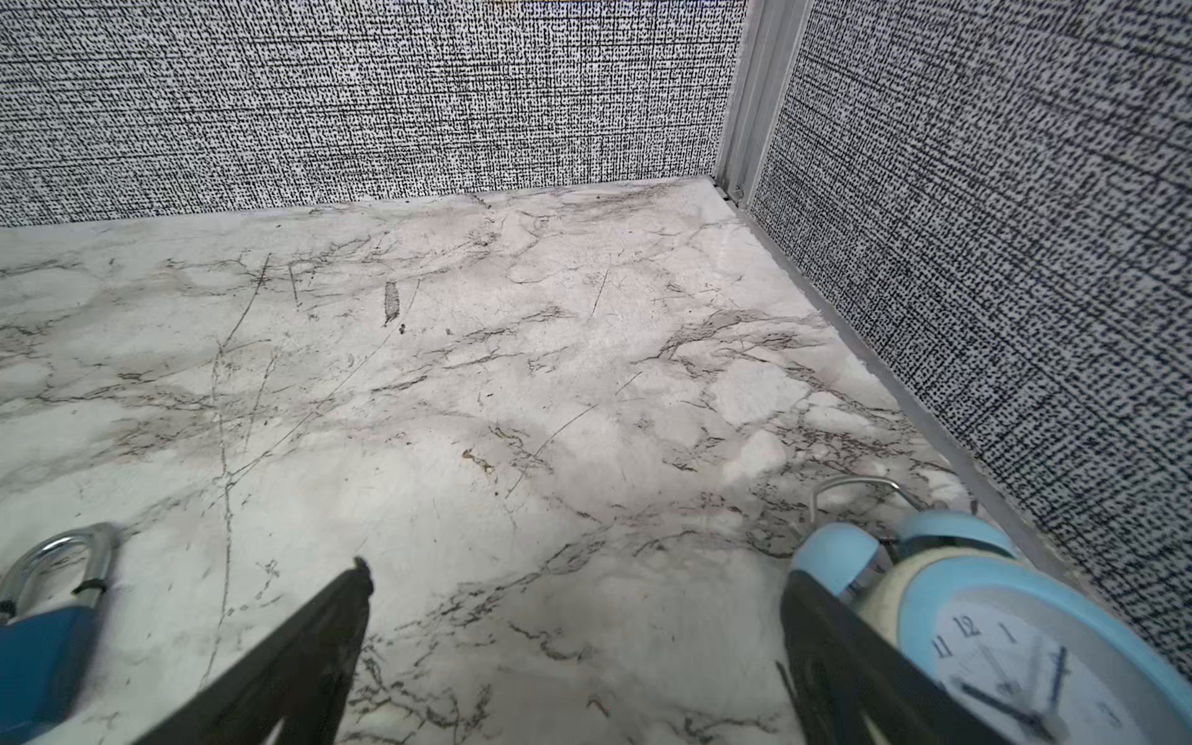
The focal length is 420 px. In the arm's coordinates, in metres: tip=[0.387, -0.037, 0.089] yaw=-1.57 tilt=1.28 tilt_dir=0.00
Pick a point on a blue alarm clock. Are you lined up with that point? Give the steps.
Blue alarm clock: at (1037, 660)
Spot straight below the gripper: (574, 679)
Error right in the picture ≈ 0.120 m
Error up in the picture ≈ -0.008 m, after correcting for the viewing angle (in raw pixels, the point is above the landing spot)
Picture right, in the arm's axes = (cos(yaw), sin(yaw)) = (cos(-1.57), sin(-1.57)) = (0.001, -1.000)
Picture up, in the arm's axes = (-sin(yaw), cos(yaw)) = (1.000, 0.001)
Move = error right × picture right + error up × picture up = 0.120 × (0.001, -1.000) + (-0.008) × (1.000, 0.001) = (-0.008, -0.120) m
Goal = tip + move = (0.387, -0.037) + (-0.008, -0.120) = (0.379, -0.157) m
Length of the move = √((-0.008)² + (-0.120)²) = 0.120 m
Lined up (within 0.02 m)? 0.120 ≥ 0.02, so no
